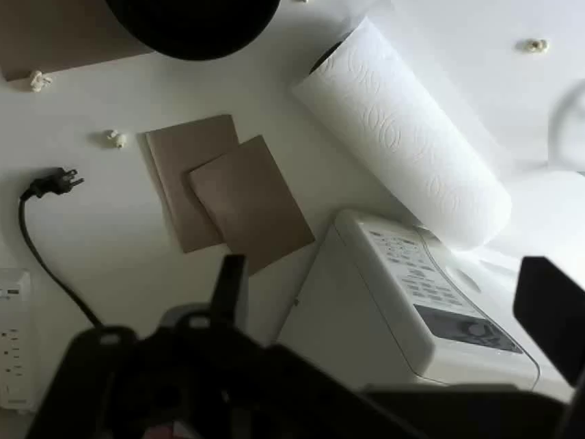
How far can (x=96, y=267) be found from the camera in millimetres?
643

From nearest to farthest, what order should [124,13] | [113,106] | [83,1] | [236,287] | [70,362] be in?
[70,362]
[236,287]
[124,13]
[83,1]
[113,106]

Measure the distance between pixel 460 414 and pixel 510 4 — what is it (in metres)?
0.606

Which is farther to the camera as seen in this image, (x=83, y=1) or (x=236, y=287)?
(x=83, y=1)

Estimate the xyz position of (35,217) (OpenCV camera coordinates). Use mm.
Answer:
(-314, -3, 607)

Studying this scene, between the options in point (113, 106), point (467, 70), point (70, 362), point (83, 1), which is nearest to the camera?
point (70, 362)

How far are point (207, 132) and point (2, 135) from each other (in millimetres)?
230

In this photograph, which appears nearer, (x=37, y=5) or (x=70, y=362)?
(x=70, y=362)

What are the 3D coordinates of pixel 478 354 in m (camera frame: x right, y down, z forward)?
(0.145, 0.106, 0.394)

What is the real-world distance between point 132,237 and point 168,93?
18.9 centimetres

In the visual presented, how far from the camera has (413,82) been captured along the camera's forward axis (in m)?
0.542

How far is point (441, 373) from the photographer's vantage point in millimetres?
380

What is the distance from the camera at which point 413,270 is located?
1.675 ft

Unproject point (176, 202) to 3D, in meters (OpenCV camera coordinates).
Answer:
(-0.144, -0.022, 0.622)

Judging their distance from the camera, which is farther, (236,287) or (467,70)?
(467,70)

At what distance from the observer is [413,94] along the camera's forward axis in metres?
0.534

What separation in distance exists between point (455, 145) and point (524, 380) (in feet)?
0.858

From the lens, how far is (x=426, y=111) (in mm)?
539

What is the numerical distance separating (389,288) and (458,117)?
27.5cm

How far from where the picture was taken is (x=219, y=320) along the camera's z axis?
0.386ft

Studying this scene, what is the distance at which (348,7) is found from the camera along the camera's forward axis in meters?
0.558

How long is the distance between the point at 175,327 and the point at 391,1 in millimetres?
539

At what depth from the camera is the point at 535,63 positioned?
0.611m
